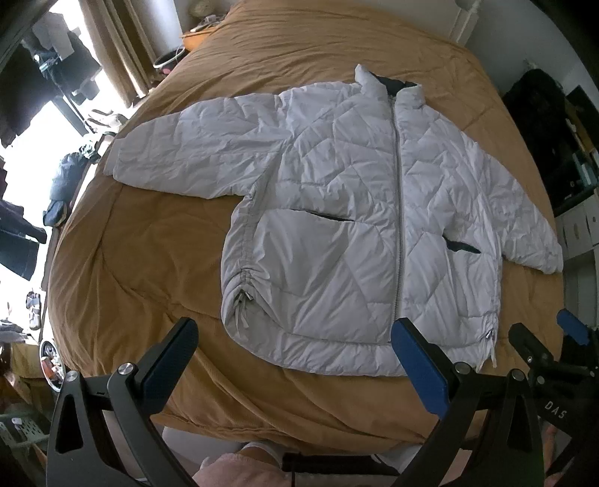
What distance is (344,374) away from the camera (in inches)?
12.13

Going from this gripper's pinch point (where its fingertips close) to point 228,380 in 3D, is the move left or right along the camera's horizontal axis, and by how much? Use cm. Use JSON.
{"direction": "left", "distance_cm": 9.9}

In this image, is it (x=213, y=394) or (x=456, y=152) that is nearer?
(x=213, y=394)

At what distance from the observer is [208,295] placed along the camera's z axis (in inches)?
13.77

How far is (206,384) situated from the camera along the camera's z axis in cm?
28.7

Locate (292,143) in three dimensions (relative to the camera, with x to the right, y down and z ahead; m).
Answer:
(-0.008, -0.209, 0.411)

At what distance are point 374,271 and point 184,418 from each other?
0.40 metres

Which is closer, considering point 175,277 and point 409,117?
point 175,277

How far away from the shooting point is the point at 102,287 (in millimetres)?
332

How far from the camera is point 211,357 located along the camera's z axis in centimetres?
31.1

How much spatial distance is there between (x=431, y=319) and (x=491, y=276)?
180mm

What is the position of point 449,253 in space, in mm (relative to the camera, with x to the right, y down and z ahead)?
(286, 1, 364)

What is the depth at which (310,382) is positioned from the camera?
1.004 feet

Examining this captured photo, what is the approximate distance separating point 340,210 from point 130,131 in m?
0.62

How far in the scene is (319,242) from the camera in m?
0.35

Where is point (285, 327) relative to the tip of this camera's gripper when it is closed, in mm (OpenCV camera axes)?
(-16, 75, 193)

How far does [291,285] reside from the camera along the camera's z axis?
33.7 centimetres

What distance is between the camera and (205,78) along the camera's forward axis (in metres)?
0.52

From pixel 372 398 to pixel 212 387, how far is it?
24.6 cm

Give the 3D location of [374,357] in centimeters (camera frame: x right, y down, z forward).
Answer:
(12.0, 16.1, 31.4)

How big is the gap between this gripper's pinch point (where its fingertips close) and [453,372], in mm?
90

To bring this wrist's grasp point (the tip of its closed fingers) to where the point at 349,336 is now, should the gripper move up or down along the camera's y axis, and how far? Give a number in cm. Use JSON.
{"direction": "down", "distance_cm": 9.0}

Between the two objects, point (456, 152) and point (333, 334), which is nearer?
point (333, 334)

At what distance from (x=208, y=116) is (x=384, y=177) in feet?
1.33

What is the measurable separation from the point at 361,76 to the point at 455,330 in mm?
667
